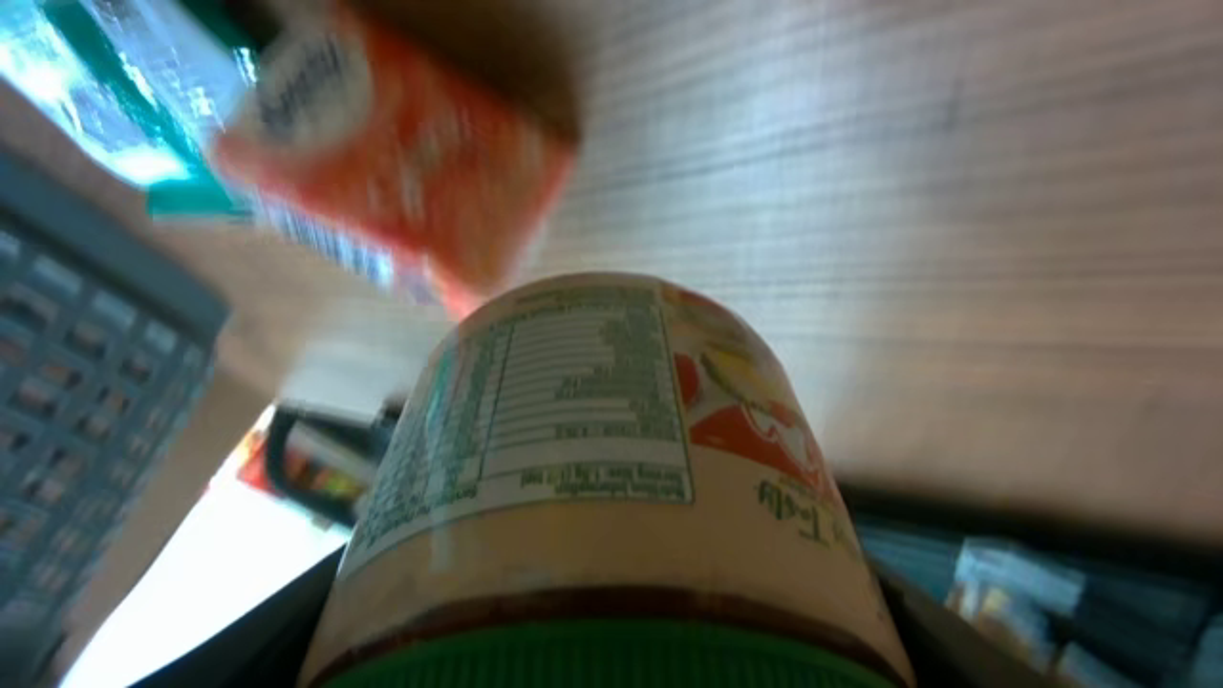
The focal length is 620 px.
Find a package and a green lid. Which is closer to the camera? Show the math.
Package: pixel (367, 136), depth ≈ 14.5 cm
Green lid: pixel (558, 652), depth ≈ 5.3 cm
Compare the depths: 5.3 < 14.5
Closer: green lid
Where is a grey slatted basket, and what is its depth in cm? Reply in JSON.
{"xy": [111, 322], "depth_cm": 41.7}
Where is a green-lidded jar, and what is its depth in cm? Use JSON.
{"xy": [604, 543], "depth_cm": 6.0}
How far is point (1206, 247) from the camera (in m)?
0.118
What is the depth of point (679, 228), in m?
0.178
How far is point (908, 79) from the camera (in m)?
0.114
